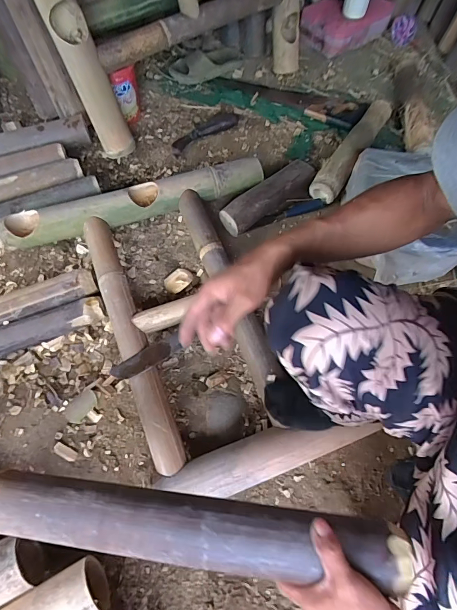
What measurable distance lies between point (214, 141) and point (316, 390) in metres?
0.89

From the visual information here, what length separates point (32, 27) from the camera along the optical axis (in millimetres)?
797

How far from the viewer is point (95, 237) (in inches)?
31.42

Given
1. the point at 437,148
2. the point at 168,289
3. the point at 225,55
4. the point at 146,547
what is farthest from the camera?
the point at 225,55

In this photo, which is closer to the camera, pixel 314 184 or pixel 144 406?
pixel 144 406

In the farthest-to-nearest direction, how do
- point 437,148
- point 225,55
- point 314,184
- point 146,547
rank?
point 225,55 > point 314,184 > point 146,547 > point 437,148

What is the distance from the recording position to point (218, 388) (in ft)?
2.43

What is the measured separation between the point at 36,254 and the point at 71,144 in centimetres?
32.2

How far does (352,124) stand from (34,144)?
86.7 cm

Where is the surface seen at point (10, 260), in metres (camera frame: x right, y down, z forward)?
(-0.507, -0.104, 0.859)

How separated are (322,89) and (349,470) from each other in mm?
1090

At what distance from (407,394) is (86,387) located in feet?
1.97

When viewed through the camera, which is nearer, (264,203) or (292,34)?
(264,203)

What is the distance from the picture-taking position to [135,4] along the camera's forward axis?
2.922 ft

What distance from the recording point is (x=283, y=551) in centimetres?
39.6

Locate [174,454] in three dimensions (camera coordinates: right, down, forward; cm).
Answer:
(-9.4, 25.9, 63.7)

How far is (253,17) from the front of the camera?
103.7 cm

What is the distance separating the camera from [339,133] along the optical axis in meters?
1.06

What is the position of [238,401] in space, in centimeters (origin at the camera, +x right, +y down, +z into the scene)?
(2.1, 19.3, 73.8)

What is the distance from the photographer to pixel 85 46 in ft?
2.60

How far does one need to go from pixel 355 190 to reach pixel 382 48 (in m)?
0.74

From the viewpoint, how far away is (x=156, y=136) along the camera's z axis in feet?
3.43
